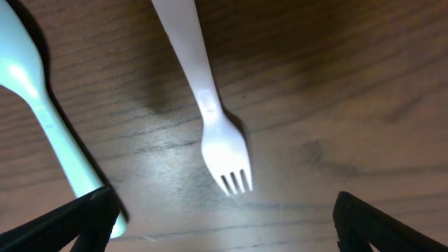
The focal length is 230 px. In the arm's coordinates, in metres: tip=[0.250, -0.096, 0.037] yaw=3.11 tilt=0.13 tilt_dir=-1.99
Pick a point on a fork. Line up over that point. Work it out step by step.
Fork: at (225, 149)
Spot straight below the gripper: (218, 161)
Offset right in the picture ≈ 0.004 m
Offset up in the picture ≈ 0.008 m
Picture right, in the arm's axes = (cos(yaw), sin(yaw)) = (cos(3.11), sin(3.11)) = (-1.000, 0.032)
Picture up, in the arm's axes = (-sin(yaw), cos(yaw)) = (-0.032, -1.000)
Move = offset right * picture right + offset up * picture up = 0.004 * (-1.000, 0.032) + 0.008 * (-0.032, -1.000) = (-0.004, -0.008) m
Goal = tip + move = (0.250, -0.096) + (-0.004, -0.008) = (0.246, -0.104) m
Length of the move = sqrt((-0.004)^2 + (-0.008)^2) = 0.009 m
Lined up already (within 0.02 m)? 0.009 < 0.02, so yes
